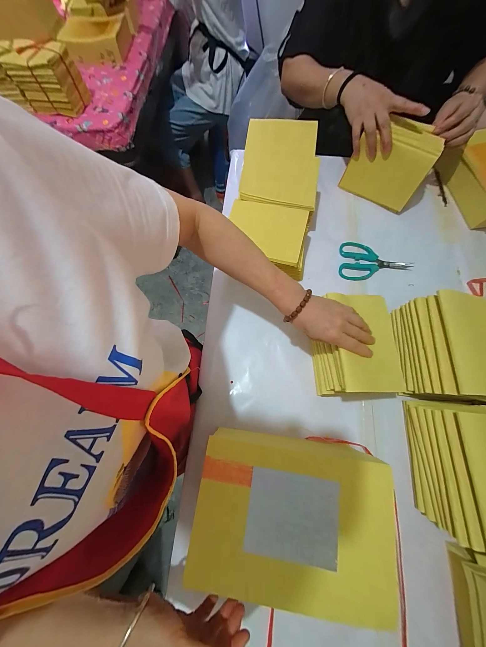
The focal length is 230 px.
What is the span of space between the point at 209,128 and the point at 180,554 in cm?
168.5

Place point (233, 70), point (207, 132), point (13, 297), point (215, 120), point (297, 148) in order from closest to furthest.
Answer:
point (13, 297) → point (297, 148) → point (233, 70) → point (215, 120) → point (207, 132)

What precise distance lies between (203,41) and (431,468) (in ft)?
5.397

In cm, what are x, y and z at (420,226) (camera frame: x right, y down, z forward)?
(42.1, -23.0, 54.5)

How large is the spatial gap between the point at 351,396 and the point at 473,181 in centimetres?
59.4

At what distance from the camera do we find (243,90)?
1031 mm

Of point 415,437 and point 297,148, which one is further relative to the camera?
point 297,148

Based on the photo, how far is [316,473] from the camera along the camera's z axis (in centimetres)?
29.2

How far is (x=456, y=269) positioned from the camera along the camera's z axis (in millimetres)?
512

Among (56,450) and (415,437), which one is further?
(415,437)

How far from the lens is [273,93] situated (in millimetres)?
906

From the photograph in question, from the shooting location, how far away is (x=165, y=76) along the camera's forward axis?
1113 millimetres

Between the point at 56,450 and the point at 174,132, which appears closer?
the point at 56,450

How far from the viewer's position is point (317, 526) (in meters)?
0.278

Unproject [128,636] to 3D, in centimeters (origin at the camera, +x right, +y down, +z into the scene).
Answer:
(-11.8, 32.2, 23.6)

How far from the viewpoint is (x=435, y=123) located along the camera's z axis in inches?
19.13

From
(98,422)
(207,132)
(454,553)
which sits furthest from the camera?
(207,132)

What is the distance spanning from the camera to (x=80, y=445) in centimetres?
16.2

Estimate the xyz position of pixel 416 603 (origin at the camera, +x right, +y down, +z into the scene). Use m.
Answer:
(0.264, 0.426, 0.350)

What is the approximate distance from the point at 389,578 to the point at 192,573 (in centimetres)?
22.0

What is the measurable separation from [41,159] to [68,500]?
8.80 inches

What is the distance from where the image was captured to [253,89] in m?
0.976

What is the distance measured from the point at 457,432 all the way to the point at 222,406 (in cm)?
36.1
